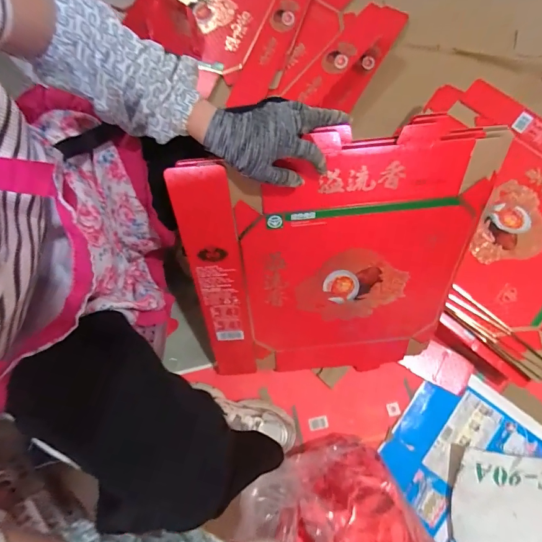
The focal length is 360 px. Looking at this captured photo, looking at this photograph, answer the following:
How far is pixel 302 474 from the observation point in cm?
66.5

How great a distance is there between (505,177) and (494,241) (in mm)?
145

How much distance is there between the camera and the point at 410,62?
3.238 feet

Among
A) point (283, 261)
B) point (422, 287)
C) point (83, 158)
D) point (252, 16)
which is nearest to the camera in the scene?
point (83, 158)

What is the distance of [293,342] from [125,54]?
20.78 inches

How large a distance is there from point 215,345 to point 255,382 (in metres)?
0.144

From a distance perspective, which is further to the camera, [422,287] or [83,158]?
[422,287]

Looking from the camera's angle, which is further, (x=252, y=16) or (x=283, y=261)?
(x=252, y=16)

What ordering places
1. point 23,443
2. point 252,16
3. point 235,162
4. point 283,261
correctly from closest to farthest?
point 235,162
point 283,261
point 23,443
point 252,16

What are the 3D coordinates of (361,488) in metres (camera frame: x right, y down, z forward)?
(0.158, 0.381, 0.627)

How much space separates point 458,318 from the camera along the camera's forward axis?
72.9 cm

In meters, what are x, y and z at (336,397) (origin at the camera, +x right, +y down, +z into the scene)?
(0.144, 0.279, 0.788)

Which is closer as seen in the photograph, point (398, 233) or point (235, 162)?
point (235, 162)

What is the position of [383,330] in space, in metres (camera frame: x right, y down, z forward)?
(0.225, 0.118, 0.714)

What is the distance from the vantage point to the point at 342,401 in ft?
2.578

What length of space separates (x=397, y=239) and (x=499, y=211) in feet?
1.018

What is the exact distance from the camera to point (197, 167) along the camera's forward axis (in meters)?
0.456

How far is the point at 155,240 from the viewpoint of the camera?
1.880 ft

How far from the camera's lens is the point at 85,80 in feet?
1.261

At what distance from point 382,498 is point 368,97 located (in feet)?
3.465

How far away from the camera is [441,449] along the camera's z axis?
0.746 m

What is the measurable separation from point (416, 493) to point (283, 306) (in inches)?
19.29

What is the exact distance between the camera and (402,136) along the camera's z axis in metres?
0.448
